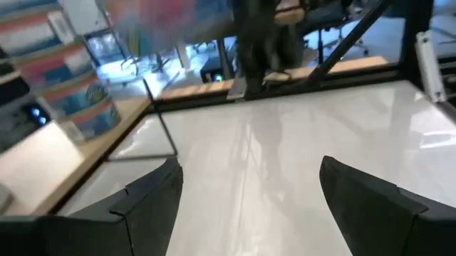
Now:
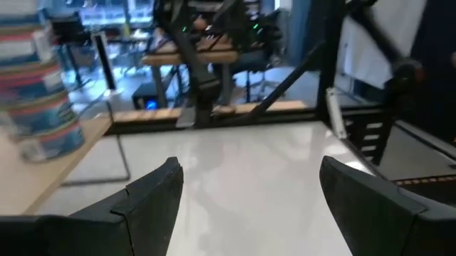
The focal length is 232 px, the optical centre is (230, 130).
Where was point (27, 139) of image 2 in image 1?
[64, 121]
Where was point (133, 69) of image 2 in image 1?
[204, 44]
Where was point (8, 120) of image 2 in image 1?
[47, 105]
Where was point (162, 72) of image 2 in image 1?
[226, 43]
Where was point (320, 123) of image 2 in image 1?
[406, 83]
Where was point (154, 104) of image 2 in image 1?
[220, 76]
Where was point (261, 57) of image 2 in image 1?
[336, 11]
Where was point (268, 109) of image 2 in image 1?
[331, 72]
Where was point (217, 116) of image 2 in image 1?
[270, 85]
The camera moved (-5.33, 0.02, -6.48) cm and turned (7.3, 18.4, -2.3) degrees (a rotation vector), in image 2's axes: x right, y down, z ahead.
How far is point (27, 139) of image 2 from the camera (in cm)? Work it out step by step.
Match in image 1: (64, 121)
Lens distortion: small
Without the rotation = (64, 121) rotated by (-7.3, -18.4, 2.3) degrees = (-89, 142)
Shift in x = -89 - 27 = -116 px
Pixels from centre = -89 - 230 = -319 px
Depth = (focal length · move right - pixels from centre · move ahead) / shift = (232 · (-5.33) - (-319) · (-6.48)) / (-116) = (-1236.56 - 2067.12) / (-116) = -3303.68 / (-116) = 28.5 cm
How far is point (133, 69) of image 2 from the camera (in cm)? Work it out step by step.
Match in image 1: (204, 44)
Lens distortion: small
Without the rotation = (204, 44) rotated by (-7.3, -18.4, 2.3) degrees = (129, 68)
Shift in x = 129 - 133 = -4 px, too small to triangulate
Depth by eye ≈ 383.3 cm
